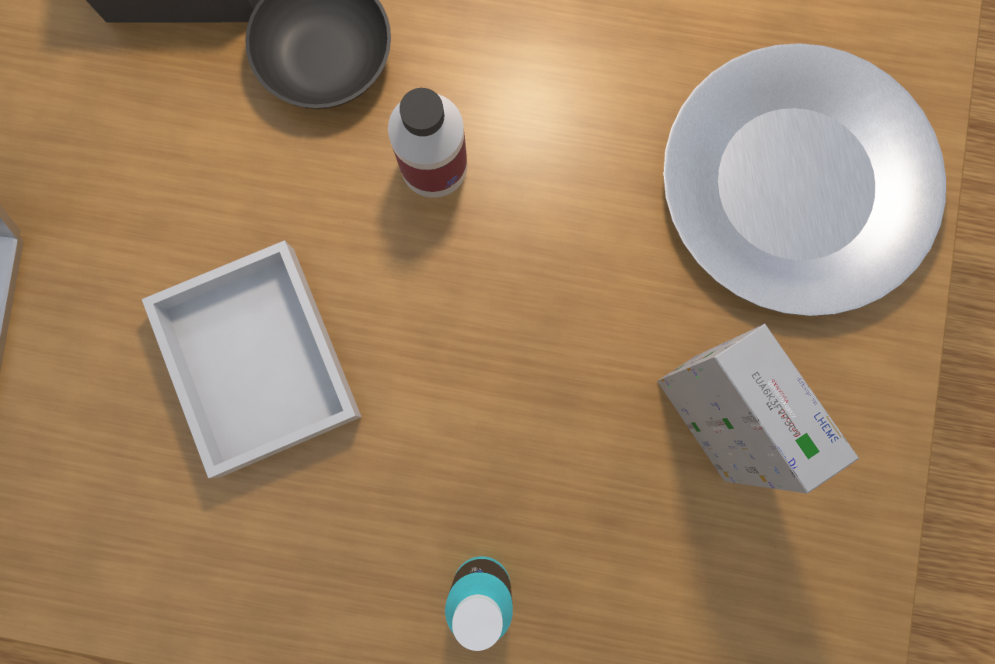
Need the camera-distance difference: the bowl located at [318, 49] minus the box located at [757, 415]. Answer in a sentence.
From the camera, the bowl located at [318, 49] is more distant than the box located at [757, 415] by 20.9 cm.
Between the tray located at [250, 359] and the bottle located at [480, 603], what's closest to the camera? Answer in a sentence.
In the comparison between the tray located at [250, 359] and the bottle located at [480, 603], the closer to the camera is the bottle.
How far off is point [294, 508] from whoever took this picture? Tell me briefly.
Point [294, 508] is at a depth of 62.6 cm.
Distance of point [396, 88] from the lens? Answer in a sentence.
Seen from the camera, point [396, 88] lies at a depth of 67.4 cm.
